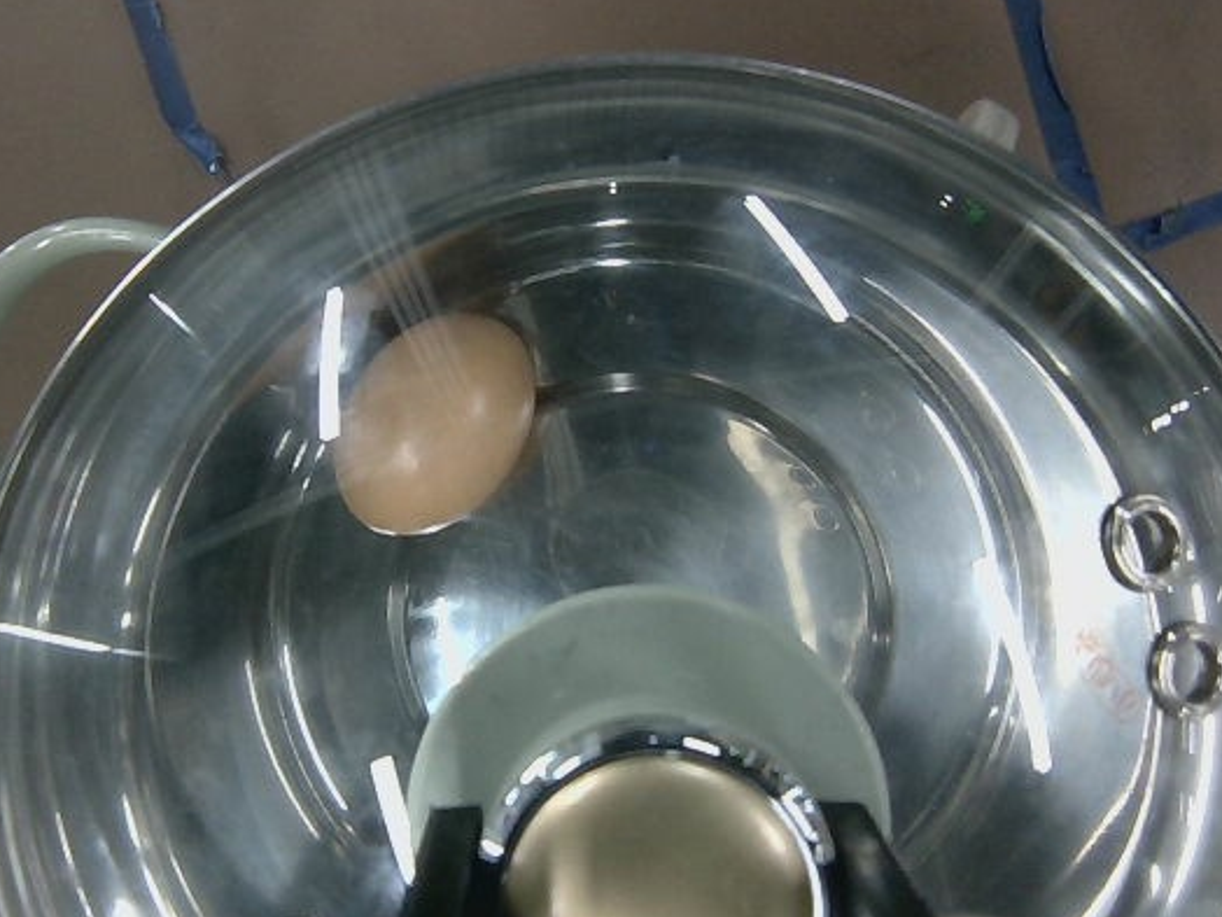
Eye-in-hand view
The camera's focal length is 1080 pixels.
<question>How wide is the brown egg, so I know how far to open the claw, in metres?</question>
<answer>0.042 metres</answer>
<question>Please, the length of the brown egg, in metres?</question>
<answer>0.059 metres</answer>
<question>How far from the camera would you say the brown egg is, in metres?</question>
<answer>0.251 metres</answer>
